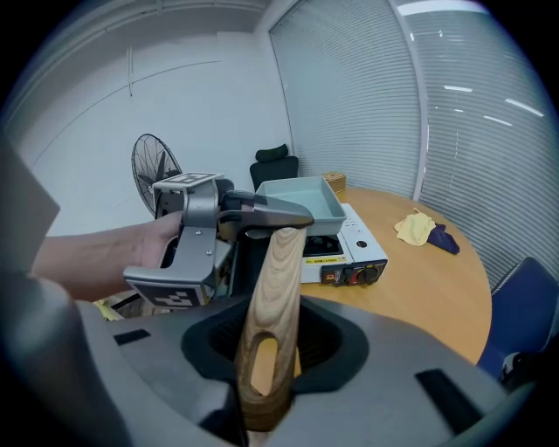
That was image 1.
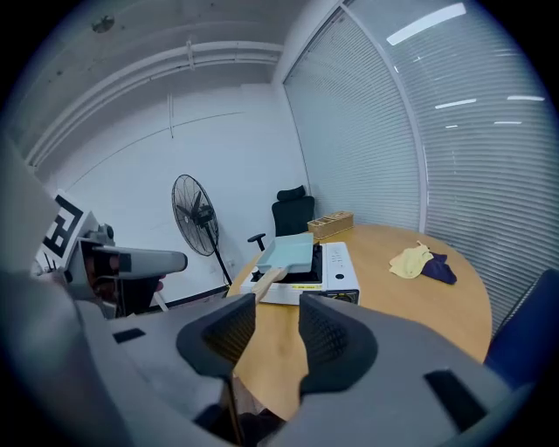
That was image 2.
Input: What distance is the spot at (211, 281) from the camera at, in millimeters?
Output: Roughly 1431 mm from the viewpoint.
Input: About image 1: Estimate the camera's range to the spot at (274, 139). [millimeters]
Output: Its depth is about 1159 mm.
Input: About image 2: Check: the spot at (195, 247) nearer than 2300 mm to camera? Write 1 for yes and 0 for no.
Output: 1
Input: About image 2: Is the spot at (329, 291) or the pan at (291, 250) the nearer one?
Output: The nearer one is the spot at (329, 291).
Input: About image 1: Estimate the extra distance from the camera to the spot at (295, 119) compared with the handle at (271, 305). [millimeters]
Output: The spot at (295, 119) is farther by 871 mm.
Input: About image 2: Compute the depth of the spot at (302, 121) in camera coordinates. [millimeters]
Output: About 1078 mm.
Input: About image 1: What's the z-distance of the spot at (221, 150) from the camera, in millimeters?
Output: About 1035 mm from the camera.
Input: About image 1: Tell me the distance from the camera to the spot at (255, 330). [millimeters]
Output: The spot at (255, 330) sits about 71 mm away.
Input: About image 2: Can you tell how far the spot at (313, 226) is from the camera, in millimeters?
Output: Roughly 743 mm.
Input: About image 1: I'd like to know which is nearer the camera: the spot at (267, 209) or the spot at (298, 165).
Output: The spot at (267, 209) sits closer.
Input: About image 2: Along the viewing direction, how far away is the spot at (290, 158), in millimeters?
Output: Close to 1357 mm.
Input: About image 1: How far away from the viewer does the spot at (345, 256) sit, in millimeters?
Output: The depth is 235 mm.
